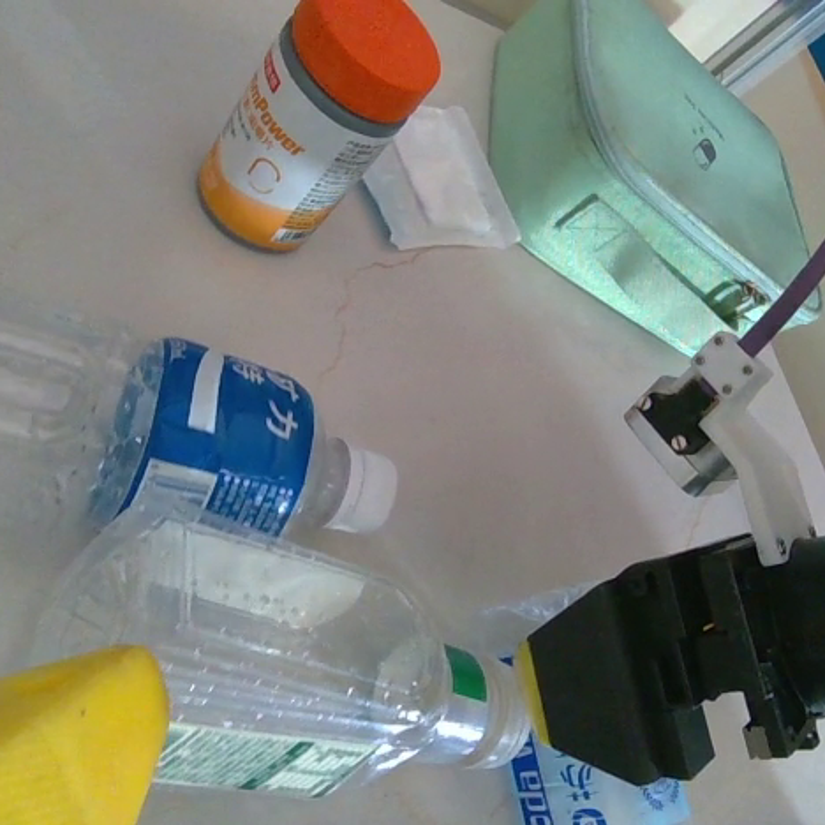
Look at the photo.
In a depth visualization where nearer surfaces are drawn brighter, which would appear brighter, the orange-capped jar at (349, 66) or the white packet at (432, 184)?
The orange-capped jar.
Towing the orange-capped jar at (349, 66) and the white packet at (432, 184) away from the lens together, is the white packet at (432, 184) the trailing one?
No.
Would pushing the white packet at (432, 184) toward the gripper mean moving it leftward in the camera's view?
No.
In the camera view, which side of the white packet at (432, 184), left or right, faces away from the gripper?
Left.
